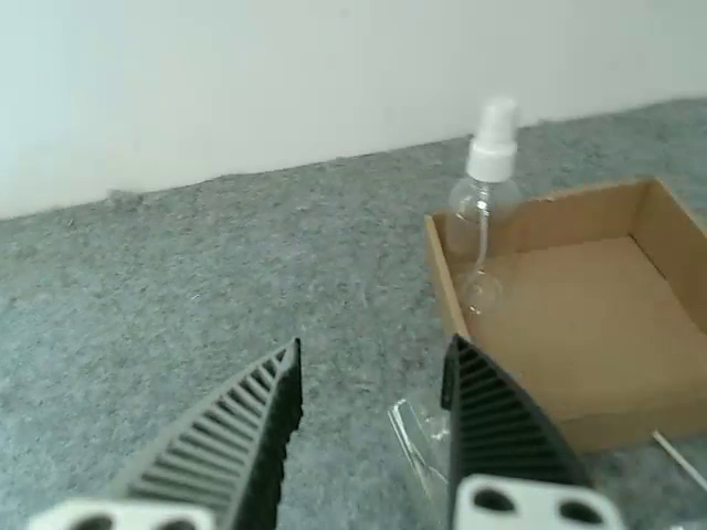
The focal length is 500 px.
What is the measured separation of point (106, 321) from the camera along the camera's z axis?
38.2 centimetres

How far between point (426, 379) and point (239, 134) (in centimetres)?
30.5

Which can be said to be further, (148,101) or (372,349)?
(148,101)

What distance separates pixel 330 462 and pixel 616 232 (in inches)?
10.30

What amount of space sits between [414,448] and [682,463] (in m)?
0.140

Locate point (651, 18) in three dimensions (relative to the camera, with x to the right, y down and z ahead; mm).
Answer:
(257, -217, 430)

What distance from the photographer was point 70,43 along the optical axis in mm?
410

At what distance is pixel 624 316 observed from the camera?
12.76 inches

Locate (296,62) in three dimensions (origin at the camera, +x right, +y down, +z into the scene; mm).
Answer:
(-50, -179, 434)

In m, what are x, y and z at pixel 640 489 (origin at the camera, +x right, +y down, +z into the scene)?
(0.148, 0.114, 0.257)

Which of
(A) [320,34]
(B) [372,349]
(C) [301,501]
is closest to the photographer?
(C) [301,501]

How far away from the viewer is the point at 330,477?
0.916 feet

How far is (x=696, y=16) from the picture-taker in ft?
1.415

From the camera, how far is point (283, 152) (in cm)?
49.9

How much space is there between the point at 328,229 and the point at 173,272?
0.131 m

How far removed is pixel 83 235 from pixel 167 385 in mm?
203

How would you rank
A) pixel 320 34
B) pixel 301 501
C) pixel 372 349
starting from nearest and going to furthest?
pixel 301 501 < pixel 372 349 < pixel 320 34

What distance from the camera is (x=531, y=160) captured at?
1.473ft

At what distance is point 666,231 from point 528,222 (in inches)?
3.58

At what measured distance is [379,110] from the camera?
0.474 meters

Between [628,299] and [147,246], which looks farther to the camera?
[147,246]

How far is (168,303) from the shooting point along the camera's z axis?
1.268ft
